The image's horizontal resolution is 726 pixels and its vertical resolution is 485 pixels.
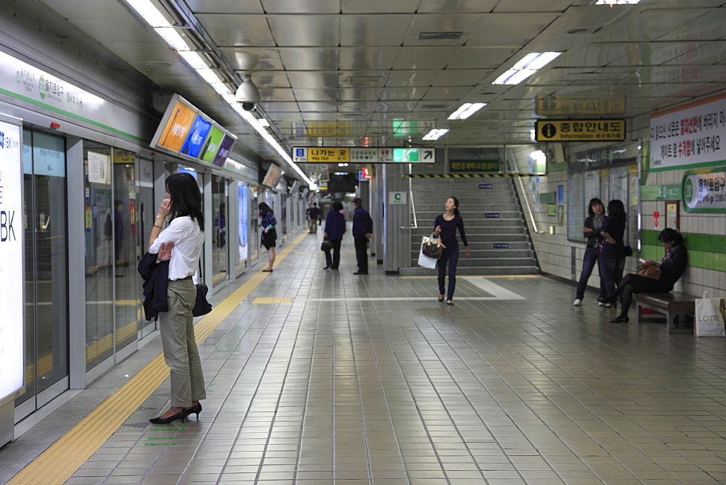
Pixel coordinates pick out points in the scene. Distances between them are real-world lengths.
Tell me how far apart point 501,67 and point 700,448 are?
159 inches

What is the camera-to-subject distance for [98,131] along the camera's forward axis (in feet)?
19.0

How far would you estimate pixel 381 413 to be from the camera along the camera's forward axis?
4730 mm

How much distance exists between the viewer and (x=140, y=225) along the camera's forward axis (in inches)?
295

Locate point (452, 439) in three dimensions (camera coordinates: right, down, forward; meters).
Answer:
(0.54, 1.20, 4.19)

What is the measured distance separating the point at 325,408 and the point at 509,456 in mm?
1457

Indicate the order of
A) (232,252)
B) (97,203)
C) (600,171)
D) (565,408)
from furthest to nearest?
(232,252)
(600,171)
(97,203)
(565,408)

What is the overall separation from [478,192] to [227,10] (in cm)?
1357

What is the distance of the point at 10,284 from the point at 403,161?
9913mm

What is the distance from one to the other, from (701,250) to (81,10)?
7187 millimetres

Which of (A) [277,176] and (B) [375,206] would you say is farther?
(A) [277,176]

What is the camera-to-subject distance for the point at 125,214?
6830mm

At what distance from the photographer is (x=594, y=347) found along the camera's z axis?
695 cm

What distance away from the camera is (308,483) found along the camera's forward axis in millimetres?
3500

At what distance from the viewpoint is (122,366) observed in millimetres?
6268

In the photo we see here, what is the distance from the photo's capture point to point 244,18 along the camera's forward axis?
5.00 meters

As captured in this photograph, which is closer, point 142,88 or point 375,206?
point 142,88

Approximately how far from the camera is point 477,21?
16.8 ft

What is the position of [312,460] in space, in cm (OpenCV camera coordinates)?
(-28, 122, 382)

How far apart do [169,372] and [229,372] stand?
0.56 metres

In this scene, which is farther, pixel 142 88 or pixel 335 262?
pixel 335 262

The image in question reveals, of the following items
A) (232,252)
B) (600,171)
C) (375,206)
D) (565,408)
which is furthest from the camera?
(375,206)

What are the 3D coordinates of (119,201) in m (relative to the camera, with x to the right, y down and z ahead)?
(-2.34, -0.39, 6.58)
